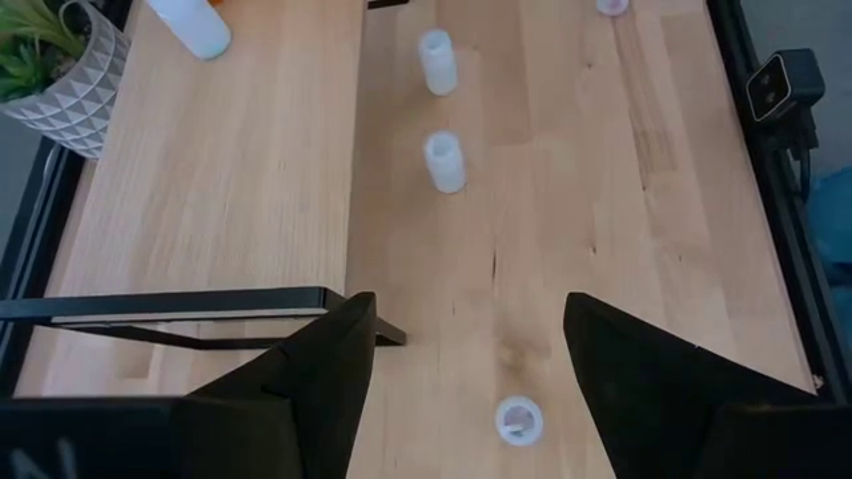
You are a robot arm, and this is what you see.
In which horizontal direction must the grey faceted plant pot located at (67, 112) be translated to be centred in the frame? Answer: right
Moving the grey faceted plant pot located at (67, 112) toward the small bottle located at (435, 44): is that a move to the left or to the right in this view? Answer: right
Is the small bottle too wide for a 2.2 cm grip? (yes/no) Answer: yes
